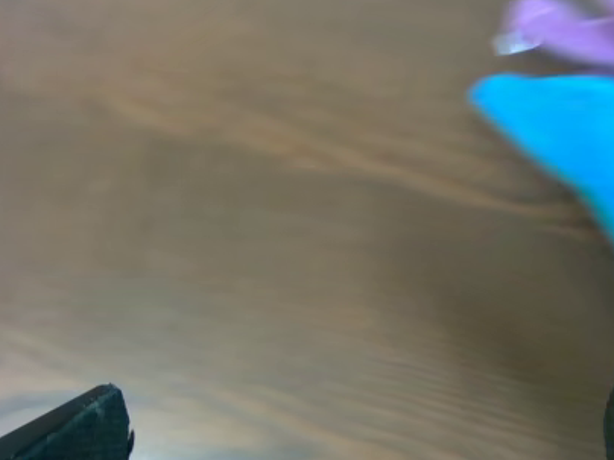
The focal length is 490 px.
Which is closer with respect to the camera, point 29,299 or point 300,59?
point 29,299

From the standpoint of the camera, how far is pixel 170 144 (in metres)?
0.367

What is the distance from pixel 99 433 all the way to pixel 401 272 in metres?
0.252

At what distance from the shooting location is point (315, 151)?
0.362m

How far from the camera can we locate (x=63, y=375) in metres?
0.303

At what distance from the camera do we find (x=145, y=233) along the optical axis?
0.339 metres

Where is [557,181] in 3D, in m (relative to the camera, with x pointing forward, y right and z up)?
(0.348, 0.185, 0.036)

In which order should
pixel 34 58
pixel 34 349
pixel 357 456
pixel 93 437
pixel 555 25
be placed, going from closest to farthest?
pixel 93 437 → pixel 357 456 → pixel 34 349 → pixel 555 25 → pixel 34 58

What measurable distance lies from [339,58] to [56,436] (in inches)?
14.37

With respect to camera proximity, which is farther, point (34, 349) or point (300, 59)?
point (300, 59)

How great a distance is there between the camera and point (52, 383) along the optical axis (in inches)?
11.88

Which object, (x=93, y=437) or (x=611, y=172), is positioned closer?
(x=93, y=437)

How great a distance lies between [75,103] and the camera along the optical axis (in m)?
0.382

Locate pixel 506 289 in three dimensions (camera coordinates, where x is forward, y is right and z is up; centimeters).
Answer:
(31.7, 13.4, -4.0)

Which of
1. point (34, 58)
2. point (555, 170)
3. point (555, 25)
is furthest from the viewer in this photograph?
point (34, 58)

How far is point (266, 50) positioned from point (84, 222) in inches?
7.42

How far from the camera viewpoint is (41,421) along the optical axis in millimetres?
82

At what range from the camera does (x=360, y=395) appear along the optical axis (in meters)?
0.293

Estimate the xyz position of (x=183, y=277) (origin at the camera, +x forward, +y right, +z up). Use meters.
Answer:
(0.326, -0.078, -0.030)

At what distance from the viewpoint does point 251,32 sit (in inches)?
16.08

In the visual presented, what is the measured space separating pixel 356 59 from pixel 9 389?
1.069ft

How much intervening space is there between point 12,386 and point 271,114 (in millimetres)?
240

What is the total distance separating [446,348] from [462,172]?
130 mm
